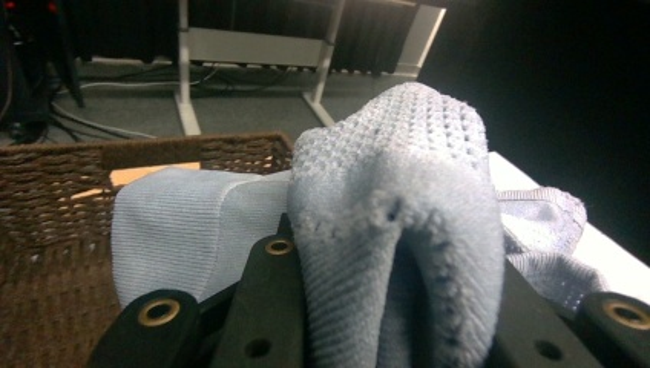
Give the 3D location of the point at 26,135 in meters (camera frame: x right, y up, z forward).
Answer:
(-1.072, 0.177, 1.188)

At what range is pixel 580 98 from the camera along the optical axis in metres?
0.977

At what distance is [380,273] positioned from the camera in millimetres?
61

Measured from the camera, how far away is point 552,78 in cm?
105.7

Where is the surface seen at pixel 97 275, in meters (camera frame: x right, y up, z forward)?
(-0.216, -0.086, 0.313)

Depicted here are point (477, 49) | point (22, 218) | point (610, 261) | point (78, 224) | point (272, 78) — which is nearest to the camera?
point (22, 218)

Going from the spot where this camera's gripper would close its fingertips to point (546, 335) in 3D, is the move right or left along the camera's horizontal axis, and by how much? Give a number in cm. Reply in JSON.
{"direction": "right", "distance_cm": 2.8}

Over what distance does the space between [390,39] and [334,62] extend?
0.471 m

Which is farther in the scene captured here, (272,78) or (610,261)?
(272,78)

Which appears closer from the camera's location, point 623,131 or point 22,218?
point 22,218

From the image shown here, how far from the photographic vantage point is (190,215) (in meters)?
0.125

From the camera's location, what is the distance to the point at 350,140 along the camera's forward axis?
79 mm

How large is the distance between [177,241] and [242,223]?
0.026 m

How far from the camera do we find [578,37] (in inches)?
38.84

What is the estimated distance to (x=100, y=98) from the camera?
159.1 centimetres

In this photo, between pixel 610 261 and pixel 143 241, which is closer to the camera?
pixel 143 241

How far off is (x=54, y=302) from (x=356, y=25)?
2.397 meters

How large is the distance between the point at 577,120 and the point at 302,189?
1.193 meters

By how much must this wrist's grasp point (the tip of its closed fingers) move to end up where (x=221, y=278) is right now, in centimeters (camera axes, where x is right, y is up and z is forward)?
(-4.9, -3.3, 1.4)

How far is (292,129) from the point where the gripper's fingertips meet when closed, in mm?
1705

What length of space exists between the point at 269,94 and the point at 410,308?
2070 mm

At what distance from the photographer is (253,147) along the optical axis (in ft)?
1.181

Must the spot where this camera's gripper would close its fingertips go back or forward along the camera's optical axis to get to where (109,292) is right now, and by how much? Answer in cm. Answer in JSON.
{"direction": "forward", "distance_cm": 19.4}

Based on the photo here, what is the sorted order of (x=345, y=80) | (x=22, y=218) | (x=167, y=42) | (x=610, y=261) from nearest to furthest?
(x=22, y=218) < (x=610, y=261) < (x=167, y=42) < (x=345, y=80)

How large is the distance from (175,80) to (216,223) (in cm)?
202.0

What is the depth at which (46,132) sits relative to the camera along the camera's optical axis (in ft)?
4.303

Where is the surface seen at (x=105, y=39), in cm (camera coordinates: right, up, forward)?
(-114.5, 75.9, 171.8)
